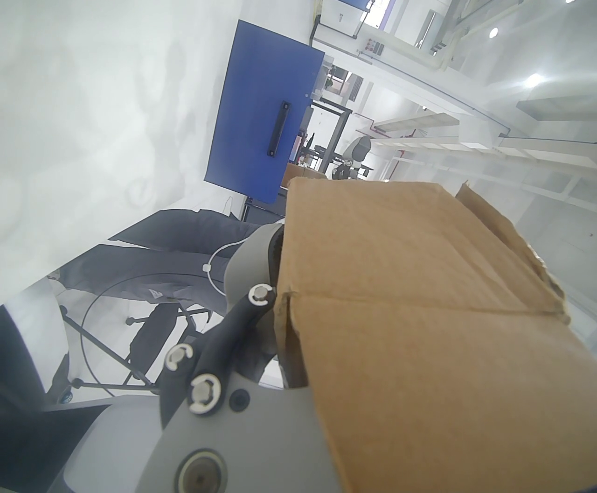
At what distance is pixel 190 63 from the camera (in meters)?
0.341

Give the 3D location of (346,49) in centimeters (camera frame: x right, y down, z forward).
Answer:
(121.4, -424.0, 460.3)

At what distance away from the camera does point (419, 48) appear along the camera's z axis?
461.8 centimetres

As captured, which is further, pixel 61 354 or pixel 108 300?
pixel 108 300

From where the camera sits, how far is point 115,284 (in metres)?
0.764

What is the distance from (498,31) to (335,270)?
7.259 metres

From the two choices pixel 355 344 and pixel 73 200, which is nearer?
pixel 355 344

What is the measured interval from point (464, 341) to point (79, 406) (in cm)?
74.1

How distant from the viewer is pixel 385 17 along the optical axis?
14.607ft

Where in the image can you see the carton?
(419, 299)

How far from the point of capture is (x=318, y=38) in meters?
4.629

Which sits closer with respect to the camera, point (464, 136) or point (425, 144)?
point (464, 136)

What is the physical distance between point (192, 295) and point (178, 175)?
0.451 m

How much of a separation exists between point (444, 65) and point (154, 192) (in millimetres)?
6470

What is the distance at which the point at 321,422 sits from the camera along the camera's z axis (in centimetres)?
5.2

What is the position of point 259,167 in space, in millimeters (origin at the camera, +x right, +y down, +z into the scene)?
(-85, -218, 621)

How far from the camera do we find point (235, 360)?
0.070 m

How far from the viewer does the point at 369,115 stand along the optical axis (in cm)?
647.0
